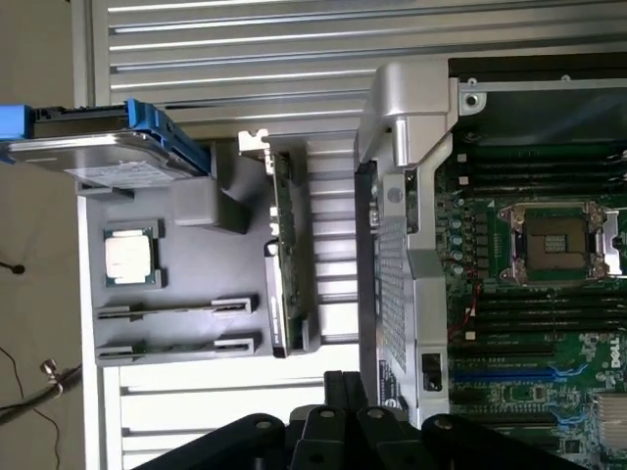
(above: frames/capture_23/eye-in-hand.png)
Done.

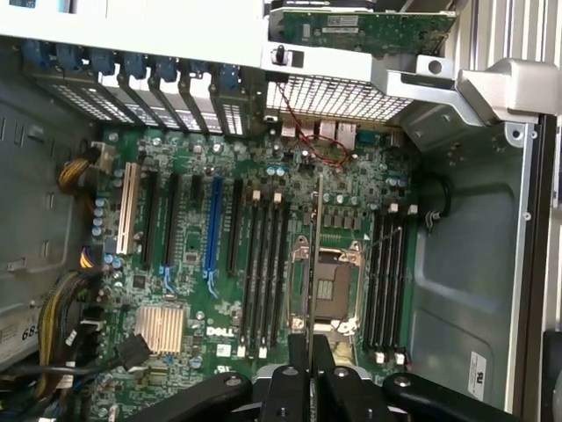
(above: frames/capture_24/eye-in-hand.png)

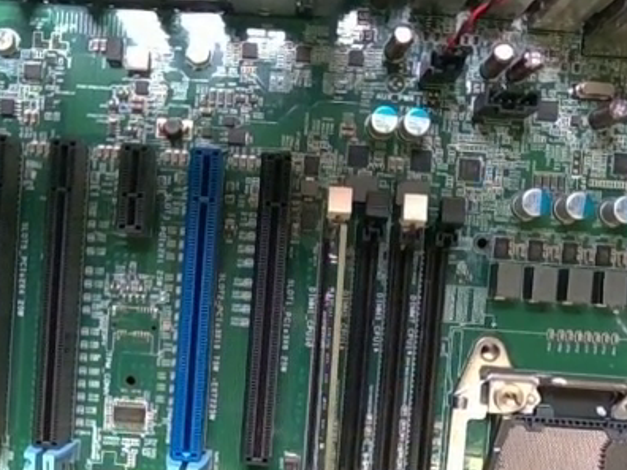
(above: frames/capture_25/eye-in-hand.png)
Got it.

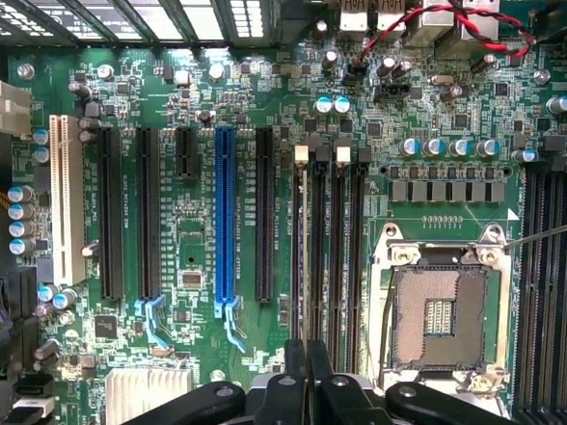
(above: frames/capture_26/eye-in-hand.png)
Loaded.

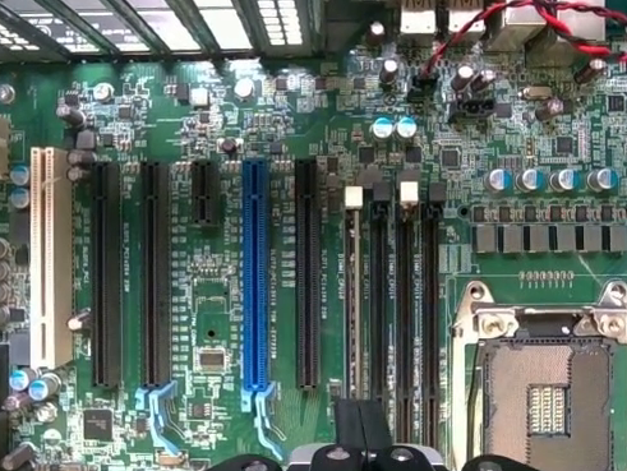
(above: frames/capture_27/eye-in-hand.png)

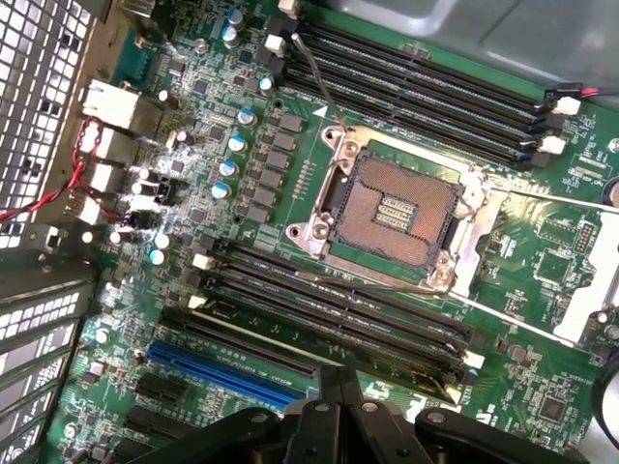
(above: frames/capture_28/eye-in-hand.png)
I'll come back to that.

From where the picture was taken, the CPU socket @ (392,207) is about 21 cm away.
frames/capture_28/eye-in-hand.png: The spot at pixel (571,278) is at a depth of 21 cm.
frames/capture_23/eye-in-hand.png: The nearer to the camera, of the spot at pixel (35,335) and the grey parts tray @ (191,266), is the grey parts tray @ (191,266).
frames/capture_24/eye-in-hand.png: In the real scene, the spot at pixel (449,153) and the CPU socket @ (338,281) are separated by 16 cm, point to point.
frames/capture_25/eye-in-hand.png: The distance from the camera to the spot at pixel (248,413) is 18 cm.
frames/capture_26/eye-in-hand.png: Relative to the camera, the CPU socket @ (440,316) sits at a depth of 21 cm.
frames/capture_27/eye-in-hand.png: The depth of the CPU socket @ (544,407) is 20 cm.
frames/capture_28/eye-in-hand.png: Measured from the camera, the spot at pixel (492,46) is 19 cm away.
